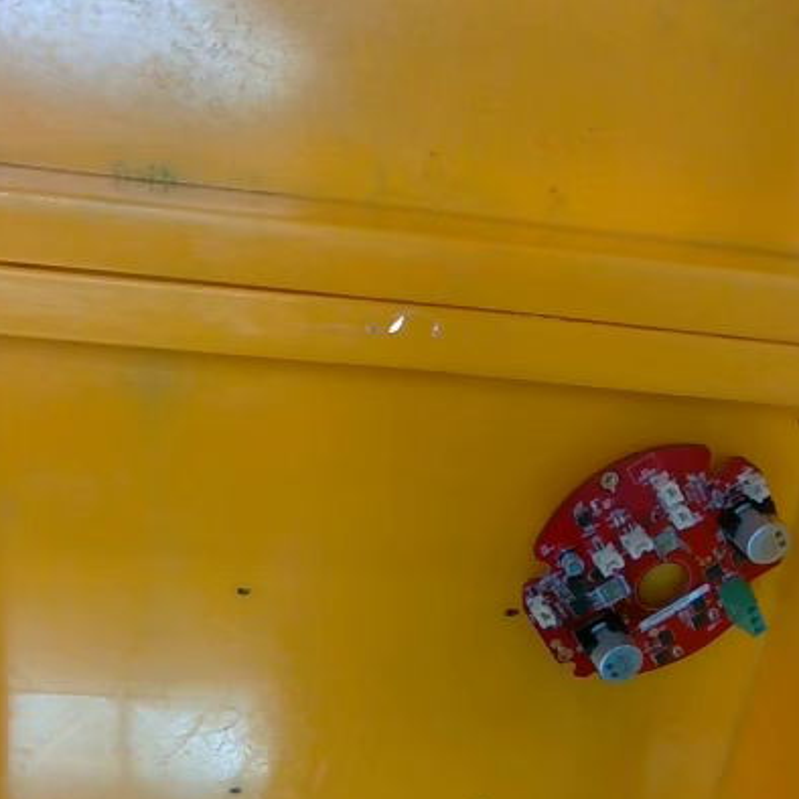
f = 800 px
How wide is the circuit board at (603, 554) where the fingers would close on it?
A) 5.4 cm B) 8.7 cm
B) 8.7 cm
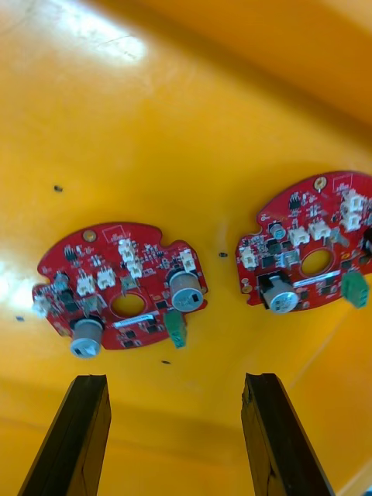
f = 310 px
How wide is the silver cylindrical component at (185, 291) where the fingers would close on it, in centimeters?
1.6 cm
